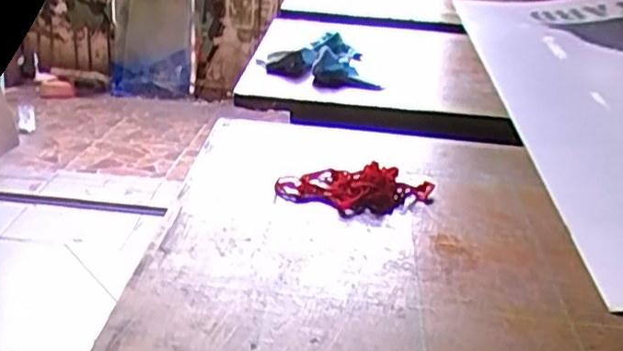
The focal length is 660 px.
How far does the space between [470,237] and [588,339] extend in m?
0.124

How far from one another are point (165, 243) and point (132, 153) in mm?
2314

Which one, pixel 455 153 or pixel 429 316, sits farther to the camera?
pixel 455 153

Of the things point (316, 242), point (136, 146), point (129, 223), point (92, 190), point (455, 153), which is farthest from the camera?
point (136, 146)

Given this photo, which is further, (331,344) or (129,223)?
(129,223)

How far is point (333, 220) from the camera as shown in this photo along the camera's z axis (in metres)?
0.546

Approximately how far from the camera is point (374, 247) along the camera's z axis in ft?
1.675

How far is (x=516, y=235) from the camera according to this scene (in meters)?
0.542

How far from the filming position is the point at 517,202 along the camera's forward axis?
1.950ft

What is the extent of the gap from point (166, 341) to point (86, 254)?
1757 mm

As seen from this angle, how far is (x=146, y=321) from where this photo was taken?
1.366 ft

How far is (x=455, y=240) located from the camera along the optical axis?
1.715 ft

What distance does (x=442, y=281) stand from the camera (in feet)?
1.561

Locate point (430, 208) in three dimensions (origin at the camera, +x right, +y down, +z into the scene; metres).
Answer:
(0.103, 0.029, 0.572)

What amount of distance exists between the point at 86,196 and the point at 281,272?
2047mm

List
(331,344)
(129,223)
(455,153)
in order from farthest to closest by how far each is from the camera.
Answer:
(129,223) > (455,153) > (331,344)

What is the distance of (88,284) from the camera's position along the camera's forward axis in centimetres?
196.9

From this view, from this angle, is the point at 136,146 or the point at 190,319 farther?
the point at 136,146

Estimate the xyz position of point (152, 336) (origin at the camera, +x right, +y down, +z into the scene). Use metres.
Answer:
(-0.097, 0.098, 0.404)

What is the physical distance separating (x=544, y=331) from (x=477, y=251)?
9.3 centimetres

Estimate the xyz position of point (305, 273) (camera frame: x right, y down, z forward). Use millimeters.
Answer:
(-5, 70, 477)

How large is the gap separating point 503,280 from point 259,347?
189mm

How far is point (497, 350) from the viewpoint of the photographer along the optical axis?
411mm
